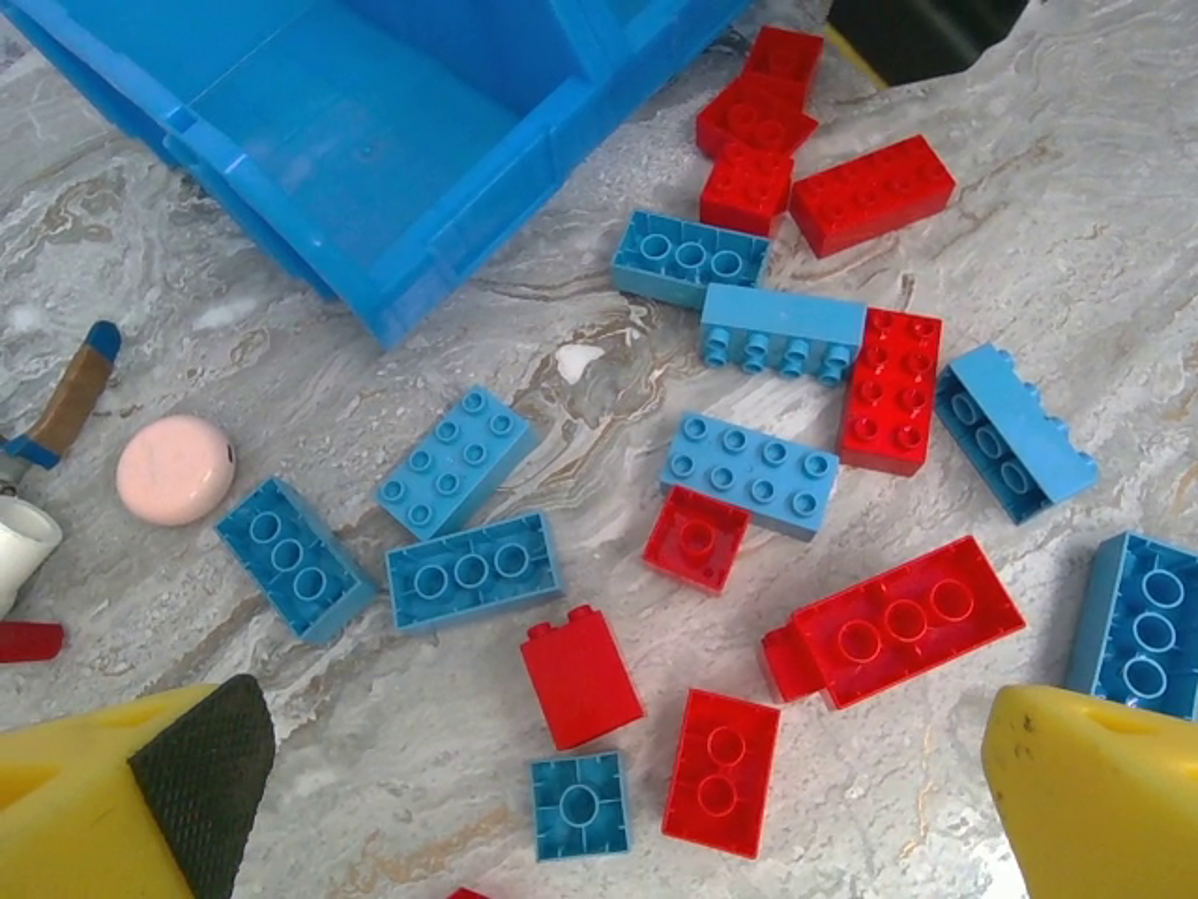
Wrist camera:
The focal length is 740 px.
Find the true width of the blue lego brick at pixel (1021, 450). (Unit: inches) about 1.4 in
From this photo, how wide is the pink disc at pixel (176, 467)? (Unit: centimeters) about 4.7 cm
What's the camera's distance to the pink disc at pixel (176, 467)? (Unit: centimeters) about 31.3 cm
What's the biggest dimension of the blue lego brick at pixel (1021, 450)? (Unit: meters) about 0.063 m
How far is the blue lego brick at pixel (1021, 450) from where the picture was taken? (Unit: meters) about 0.264 m
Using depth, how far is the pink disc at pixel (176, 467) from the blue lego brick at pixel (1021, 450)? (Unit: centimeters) about 33.8 cm
